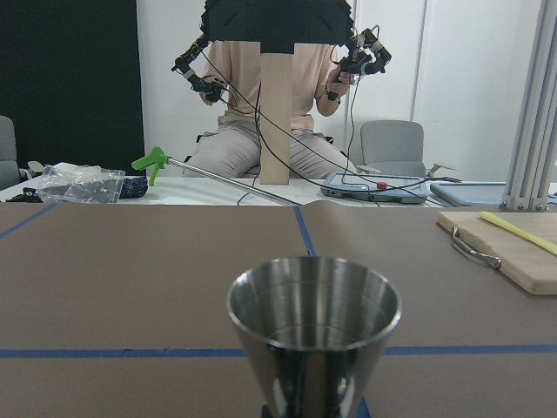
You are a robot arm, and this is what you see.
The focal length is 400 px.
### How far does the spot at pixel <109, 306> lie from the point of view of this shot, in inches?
The spot at pixel <109, 306> sits about 14.6 in away.

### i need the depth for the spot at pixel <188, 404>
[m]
0.259 m.

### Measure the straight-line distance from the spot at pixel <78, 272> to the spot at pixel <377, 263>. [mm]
Somewhere around 333 mm.

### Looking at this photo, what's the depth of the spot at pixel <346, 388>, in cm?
Depth: 18.7 cm.

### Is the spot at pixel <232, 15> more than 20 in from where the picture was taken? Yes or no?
yes

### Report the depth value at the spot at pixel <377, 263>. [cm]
I'd estimate 47.6 cm.

